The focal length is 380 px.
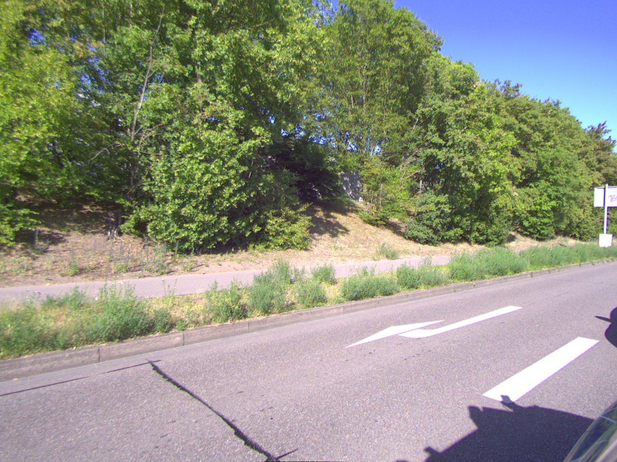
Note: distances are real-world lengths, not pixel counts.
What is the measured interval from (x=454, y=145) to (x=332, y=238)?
22.2 ft

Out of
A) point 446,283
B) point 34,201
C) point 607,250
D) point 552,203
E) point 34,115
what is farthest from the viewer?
point 552,203

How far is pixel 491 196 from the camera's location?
70.0 feet

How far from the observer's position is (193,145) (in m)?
9.94

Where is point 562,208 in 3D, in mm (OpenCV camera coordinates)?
(19703, -1725, 29910)

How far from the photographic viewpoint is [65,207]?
10.8 metres

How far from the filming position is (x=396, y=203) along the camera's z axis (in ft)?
69.8

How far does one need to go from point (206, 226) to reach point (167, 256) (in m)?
1.24

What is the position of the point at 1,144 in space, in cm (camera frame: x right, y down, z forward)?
(-627, -171, 773)

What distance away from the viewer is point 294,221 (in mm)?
13466

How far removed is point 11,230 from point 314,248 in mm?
8594

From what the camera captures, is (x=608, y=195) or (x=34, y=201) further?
(x=608, y=195)

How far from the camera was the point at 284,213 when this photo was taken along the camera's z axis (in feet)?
42.2

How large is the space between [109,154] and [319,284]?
6.26 metres

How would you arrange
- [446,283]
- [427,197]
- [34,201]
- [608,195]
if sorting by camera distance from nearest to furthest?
[446,283], [34,201], [427,197], [608,195]

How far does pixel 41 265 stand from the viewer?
26.6 ft

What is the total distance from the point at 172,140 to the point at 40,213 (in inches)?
152

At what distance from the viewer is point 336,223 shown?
16888mm

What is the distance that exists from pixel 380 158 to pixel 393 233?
4.33m

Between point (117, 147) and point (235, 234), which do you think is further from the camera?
point (235, 234)

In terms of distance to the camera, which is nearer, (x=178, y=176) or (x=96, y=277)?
(x=96, y=277)

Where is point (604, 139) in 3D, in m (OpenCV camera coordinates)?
(28.77, -8.59, 37.46)

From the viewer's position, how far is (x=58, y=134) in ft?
30.5
